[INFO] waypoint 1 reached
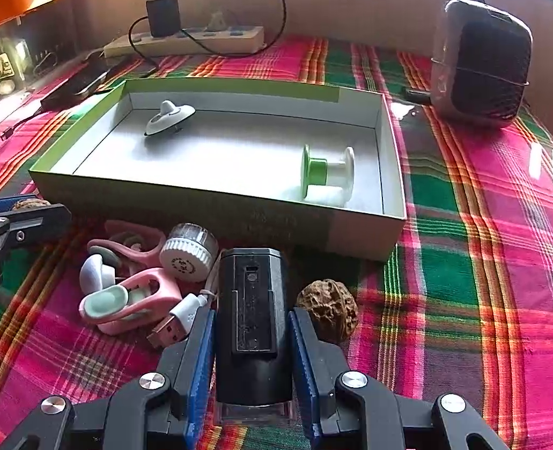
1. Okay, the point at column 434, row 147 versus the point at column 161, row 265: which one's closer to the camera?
the point at column 161, row 265
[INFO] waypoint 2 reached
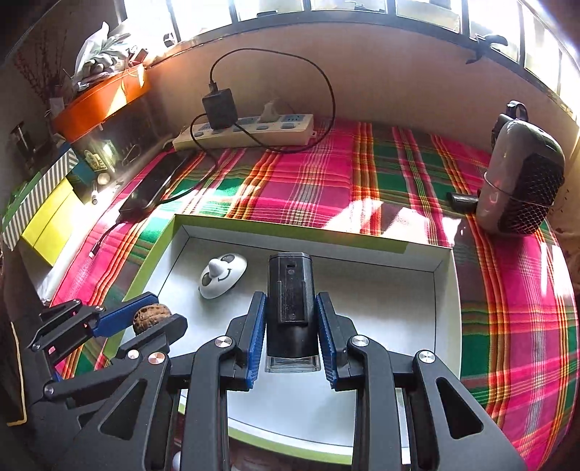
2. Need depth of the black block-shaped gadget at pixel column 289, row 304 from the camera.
11cm
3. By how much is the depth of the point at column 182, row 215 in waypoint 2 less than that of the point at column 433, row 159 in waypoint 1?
6cm
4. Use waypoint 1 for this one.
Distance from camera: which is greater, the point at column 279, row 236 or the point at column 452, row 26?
the point at column 452, row 26
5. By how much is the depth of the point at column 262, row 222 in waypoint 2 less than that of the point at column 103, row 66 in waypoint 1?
22cm
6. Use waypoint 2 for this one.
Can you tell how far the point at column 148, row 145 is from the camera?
42cm
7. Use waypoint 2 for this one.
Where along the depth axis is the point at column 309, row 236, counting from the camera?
17cm
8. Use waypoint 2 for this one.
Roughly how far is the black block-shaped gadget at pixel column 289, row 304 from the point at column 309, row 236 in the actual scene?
7cm
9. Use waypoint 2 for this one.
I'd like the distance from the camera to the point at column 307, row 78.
32cm
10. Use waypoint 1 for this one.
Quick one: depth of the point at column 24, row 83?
41cm
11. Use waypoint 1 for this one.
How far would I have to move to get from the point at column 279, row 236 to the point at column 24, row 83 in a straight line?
56cm
